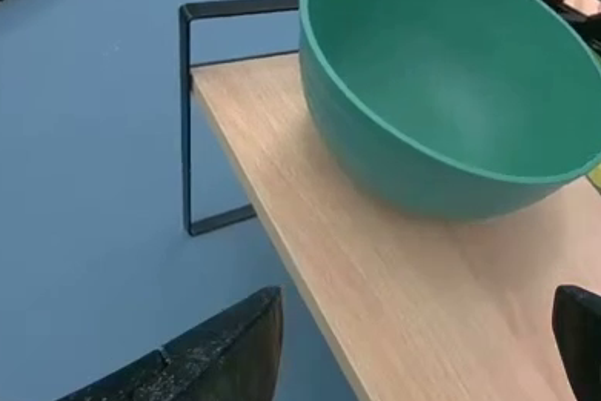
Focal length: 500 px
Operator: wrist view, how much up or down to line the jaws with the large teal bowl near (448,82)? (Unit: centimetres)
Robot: 3.4 centimetres up
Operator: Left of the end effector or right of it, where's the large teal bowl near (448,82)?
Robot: Right
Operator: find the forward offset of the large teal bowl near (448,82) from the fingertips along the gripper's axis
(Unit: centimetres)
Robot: Roughly 20.3 centimetres
